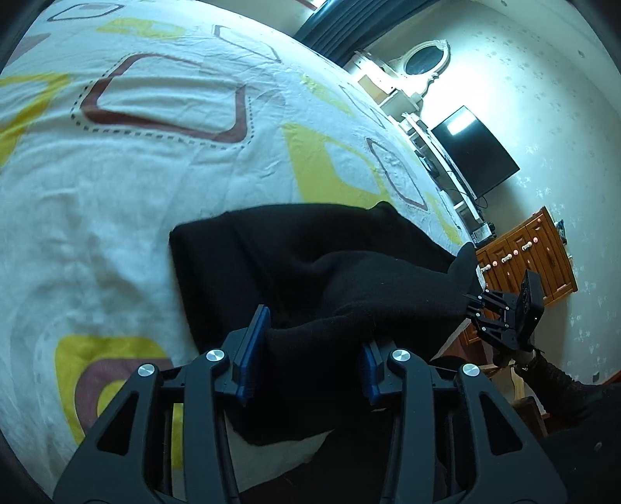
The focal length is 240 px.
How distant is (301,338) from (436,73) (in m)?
3.161

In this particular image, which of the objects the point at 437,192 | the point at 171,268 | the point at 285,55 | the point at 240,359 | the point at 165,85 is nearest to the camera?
the point at 240,359

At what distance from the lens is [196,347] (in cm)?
11.7

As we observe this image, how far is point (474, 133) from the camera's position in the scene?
1.589 metres

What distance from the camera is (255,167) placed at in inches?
9.08

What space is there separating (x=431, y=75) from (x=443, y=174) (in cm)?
137.0

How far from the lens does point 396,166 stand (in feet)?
2.064

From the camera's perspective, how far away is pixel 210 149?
203 mm

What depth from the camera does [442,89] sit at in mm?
1931

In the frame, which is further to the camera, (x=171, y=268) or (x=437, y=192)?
(x=437, y=192)

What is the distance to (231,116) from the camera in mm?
252

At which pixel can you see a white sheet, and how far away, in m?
(155, 193), 0.145 m

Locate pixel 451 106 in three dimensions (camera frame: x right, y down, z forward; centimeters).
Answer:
(150.8, -152.6, 186.1)

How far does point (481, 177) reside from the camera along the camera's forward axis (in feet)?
5.080

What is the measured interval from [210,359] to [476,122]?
2.473 metres

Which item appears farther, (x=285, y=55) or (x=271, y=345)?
(x=285, y=55)

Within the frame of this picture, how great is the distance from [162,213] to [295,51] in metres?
1.070

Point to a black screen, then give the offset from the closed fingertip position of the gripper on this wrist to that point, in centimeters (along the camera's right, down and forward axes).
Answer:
(477, 151), offset (145.6, -88.6, 143.8)

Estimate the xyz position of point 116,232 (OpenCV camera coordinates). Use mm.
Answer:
(-122, -11, 114)
